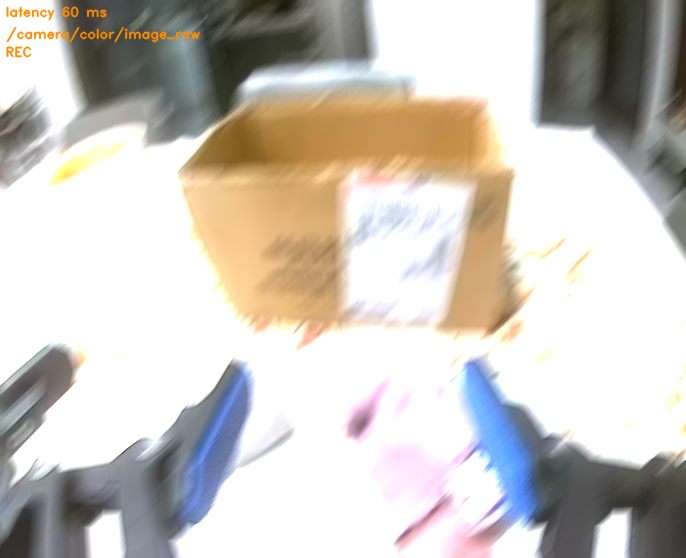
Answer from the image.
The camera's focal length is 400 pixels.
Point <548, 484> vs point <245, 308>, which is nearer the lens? point <548, 484>
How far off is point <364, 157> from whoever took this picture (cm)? 36.5 centimetres
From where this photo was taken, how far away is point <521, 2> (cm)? 101.0 centimetres
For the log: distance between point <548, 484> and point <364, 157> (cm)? 33.9 centimetres
